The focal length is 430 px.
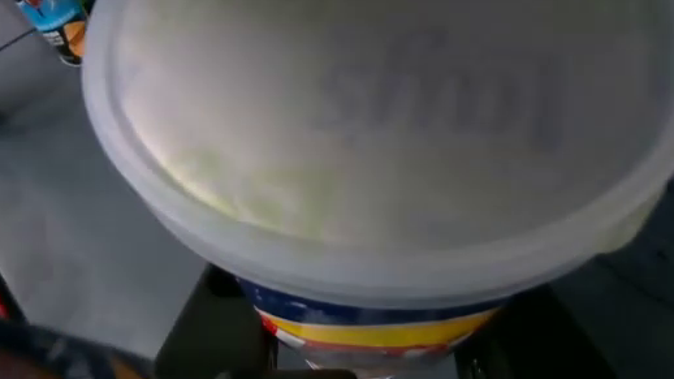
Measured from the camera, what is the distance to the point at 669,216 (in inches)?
8.91

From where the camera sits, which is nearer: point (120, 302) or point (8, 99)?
point (120, 302)

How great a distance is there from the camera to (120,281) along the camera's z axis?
289mm

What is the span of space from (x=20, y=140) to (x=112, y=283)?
17.8 centimetres

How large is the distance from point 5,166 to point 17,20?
213mm

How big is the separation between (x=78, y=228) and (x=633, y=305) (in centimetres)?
37.8

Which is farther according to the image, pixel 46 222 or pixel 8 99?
pixel 8 99

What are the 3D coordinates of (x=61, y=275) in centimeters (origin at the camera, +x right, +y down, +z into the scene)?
(-19.4, 6.1, 29.3)

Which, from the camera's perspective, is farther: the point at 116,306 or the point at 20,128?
the point at 20,128

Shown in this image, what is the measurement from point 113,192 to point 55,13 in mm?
155

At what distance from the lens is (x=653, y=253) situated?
0.248m

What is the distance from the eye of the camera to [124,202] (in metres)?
0.322

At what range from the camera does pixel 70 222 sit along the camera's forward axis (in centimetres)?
31.5

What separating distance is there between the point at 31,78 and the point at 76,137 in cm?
10.3

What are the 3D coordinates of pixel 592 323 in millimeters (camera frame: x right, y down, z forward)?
(152, 80, 261)

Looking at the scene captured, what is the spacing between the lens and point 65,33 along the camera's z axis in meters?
0.353

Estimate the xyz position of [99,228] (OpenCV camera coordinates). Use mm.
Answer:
(-177, 29, 311)

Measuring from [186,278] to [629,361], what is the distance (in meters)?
0.274

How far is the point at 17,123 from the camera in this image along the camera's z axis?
14.62 inches

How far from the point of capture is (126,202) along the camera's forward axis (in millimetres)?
322

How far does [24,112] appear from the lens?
0.378 m
